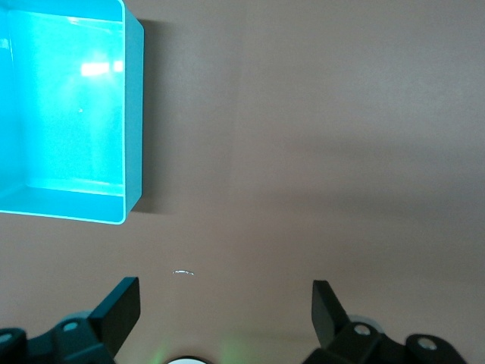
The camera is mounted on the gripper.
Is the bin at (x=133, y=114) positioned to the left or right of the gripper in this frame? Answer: Left.
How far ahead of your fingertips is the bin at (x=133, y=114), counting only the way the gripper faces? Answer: 31.5 centimetres.
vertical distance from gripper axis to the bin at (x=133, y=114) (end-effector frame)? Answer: 14.8 centimetres up.
